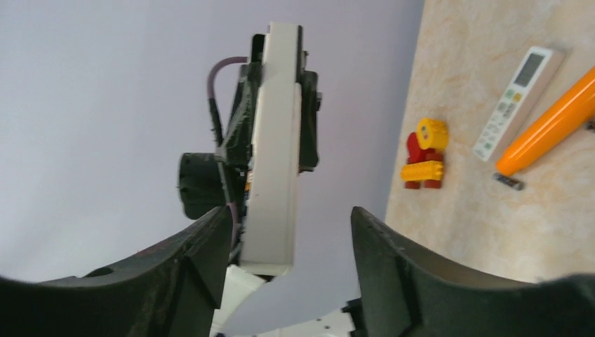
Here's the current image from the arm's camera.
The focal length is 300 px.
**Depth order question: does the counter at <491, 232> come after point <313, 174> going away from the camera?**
No

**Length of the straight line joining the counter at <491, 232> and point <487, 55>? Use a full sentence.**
As the crow flies, the counter at <491, 232> to point <487, 55> is 26.8 cm.

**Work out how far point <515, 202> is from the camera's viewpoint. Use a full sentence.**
Looking through the camera, point <515, 202> is about 38.2 cm away.

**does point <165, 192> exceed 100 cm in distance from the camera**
No

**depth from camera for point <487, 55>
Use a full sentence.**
The estimated depth of point <487, 55> from the camera is 46.2 cm.

